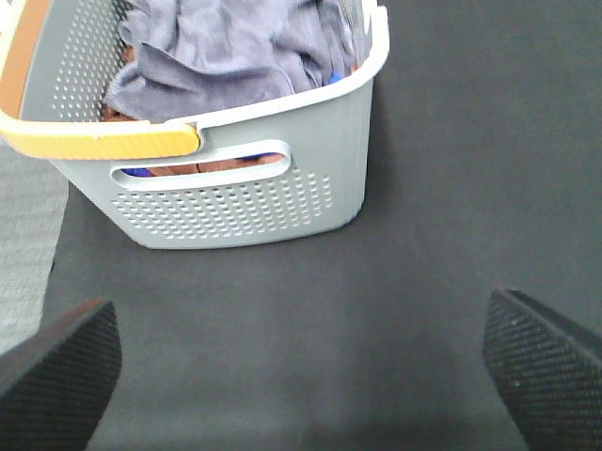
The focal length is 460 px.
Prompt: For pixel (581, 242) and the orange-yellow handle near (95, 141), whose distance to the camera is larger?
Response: pixel (581, 242)

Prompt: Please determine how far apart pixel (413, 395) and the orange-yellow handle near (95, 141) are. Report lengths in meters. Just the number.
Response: 0.286

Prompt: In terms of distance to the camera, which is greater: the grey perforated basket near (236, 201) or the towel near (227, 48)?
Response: towel

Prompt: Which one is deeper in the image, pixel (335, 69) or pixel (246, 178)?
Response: pixel (335, 69)

